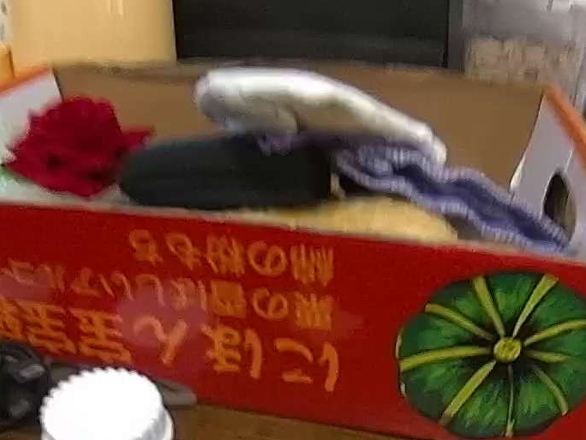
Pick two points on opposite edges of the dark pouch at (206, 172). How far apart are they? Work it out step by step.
Real size ≈ 7.2 cm
Endpoints: (119, 176), (329, 168)
Size in pixels = √((329 - 119)² + (176 - 168)²) = 210 px
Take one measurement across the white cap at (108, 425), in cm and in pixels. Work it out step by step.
Real size ≈ 4.0 cm
Endpoints: (41, 421), (172, 429)
Size in pixels = √((172 - 41)² + (429 - 421)²) = 131 px
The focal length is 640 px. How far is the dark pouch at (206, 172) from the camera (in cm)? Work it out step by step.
Distance from the camera = focal length · real size / size in pixels = 640 · 7.2 / 210 = 21.9 cm
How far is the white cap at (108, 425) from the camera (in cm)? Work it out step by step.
Distance from the camera = focal length · real size / size in pixels = 640 · 4.0 / 131 = 19.5 cm
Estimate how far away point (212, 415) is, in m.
0.21
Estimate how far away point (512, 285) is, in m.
0.15
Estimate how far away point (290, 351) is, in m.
0.19
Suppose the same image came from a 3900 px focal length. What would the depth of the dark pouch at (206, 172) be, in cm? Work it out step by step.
Distance from the camera = focal length · real size / size in pixels = 3900 · 7.2 / 210 = 133.7 cm
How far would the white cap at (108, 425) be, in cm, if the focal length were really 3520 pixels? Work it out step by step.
Distance from the camera = focal length · real size / size in pixels = 3520 · 4.0 / 131 = 107.5 cm
